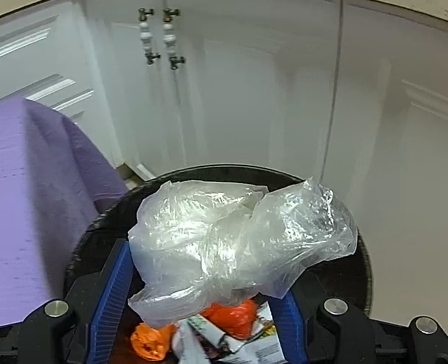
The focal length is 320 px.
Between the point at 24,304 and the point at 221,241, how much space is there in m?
0.145

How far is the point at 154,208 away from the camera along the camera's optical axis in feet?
0.383

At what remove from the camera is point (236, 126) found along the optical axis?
556 mm

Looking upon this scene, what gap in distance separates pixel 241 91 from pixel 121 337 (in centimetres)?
39.6

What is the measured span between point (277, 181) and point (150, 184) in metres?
0.140

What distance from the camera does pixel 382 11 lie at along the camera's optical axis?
0.269m

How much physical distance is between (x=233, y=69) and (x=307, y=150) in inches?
6.76

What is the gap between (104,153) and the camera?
105.1 centimetres

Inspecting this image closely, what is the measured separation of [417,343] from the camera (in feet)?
0.204

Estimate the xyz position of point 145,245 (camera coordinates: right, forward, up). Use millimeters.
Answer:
(-27, 107, -22)

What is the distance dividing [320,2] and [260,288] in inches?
13.55

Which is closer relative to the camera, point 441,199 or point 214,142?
point 441,199

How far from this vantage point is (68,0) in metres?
0.702

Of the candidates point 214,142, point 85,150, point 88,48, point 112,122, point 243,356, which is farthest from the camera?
point 112,122

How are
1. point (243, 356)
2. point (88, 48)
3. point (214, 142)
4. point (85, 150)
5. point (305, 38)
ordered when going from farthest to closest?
point (88, 48) → point (214, 142) → point (85, 150) → point (305, 38) → point (243, 356)

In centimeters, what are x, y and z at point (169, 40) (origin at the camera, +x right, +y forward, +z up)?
(-9.3, 52.0, 24.8)

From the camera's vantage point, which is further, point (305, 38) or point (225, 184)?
point (305, 38)

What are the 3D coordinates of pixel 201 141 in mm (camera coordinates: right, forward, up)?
(-47, 666, 84)

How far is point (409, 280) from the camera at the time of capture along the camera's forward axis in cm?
40.6

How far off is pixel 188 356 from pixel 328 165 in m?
0.312

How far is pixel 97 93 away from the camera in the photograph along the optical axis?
0.929 metres

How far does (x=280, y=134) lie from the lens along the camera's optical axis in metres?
0.487

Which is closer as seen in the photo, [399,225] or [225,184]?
[225,184]
